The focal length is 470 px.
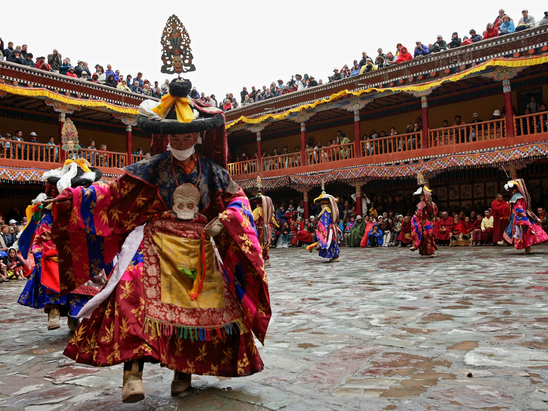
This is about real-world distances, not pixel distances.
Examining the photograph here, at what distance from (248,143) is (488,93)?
12678 mm

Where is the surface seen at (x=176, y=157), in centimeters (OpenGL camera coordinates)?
(-60, 30, -293)

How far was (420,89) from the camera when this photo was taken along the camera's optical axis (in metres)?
16.7

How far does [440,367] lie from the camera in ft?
9.30

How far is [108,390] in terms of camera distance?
2735 mm

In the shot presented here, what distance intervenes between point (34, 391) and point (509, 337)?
3179mm

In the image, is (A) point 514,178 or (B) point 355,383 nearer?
(B) point 355,383

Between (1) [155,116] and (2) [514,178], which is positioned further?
(2) [514,178]

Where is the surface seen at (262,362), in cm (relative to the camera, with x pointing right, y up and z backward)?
(-7, -90, -272)

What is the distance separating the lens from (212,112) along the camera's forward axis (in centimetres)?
297

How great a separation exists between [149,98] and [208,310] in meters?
18.9

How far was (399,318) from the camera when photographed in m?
4.33

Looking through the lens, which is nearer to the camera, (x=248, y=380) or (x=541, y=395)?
(x=541, y=395)

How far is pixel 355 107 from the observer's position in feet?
61.4

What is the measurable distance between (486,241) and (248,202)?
13817mm

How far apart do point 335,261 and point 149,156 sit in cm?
853

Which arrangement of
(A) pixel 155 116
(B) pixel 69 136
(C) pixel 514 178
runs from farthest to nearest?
(C) pixel 514 178, (B) pixel 69 136, (A) pixel 155 116

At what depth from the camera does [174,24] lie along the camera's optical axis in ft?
10.4

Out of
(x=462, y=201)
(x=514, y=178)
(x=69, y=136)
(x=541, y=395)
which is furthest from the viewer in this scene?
(x=462, y=201)

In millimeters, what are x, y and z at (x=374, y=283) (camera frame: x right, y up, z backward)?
(1448, -1128, -6811)

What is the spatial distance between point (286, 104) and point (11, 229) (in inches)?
519

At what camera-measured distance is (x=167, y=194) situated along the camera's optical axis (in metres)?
2.91

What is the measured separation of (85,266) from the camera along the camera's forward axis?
2.95 metres
